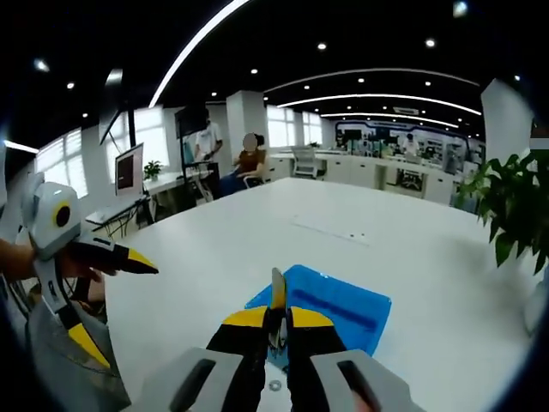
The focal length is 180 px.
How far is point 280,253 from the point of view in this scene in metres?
0.412

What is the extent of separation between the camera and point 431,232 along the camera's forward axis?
41.7cm

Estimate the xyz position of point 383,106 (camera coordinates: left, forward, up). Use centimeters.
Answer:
(-281.2, 352.2, 294.5)

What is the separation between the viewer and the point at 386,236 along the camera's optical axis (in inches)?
17.15

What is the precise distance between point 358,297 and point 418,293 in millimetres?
148

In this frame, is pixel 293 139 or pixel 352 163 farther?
pixel 293 139

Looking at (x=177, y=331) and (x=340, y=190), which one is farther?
(x=340, y=190)

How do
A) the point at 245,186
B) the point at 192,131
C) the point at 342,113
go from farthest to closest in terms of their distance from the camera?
the point at 342,113, the point at 245,186, the point at 192,131

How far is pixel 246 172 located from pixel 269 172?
117.7cm

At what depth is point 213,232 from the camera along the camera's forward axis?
0.538 m

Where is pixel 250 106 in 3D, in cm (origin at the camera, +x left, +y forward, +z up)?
(60.6, 351.3, 251.0)

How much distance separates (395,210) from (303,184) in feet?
1.795

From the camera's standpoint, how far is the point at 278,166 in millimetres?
3068

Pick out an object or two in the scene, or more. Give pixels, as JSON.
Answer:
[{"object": "tweezers", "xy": [276, 297]}]

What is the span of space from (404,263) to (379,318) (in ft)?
0.619

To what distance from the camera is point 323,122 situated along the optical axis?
4732mm

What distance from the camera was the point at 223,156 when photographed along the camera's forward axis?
4129 mm

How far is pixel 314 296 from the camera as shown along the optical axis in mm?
273
